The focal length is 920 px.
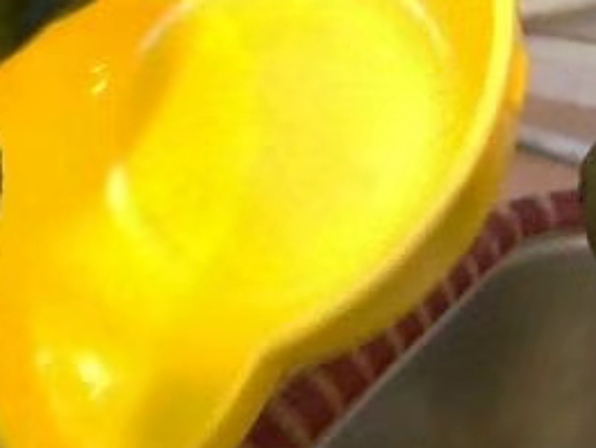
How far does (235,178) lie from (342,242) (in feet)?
0.093

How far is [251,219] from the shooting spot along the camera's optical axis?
185 millimetres

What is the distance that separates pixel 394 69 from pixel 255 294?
5.1 cm

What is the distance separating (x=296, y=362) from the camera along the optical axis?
0.131 meters

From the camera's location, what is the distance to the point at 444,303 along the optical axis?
1.154ft

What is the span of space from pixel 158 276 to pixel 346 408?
136 mm

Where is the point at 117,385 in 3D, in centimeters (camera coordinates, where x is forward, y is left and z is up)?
(16.6, 3.3, -2.9)

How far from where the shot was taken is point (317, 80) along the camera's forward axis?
185mm

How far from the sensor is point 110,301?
18.0 centimetres

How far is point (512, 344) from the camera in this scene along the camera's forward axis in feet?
1.292

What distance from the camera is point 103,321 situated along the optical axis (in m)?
0.177

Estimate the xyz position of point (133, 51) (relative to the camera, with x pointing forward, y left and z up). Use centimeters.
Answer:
(20.0, 3.7, 3.9)

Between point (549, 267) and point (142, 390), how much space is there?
10.27 inches

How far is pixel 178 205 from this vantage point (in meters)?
0.192

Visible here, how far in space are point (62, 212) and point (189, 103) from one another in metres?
0.037

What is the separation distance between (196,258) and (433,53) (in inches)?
2.45

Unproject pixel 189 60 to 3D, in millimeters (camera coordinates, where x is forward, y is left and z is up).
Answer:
(199, 24, 37)

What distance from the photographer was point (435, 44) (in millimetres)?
170
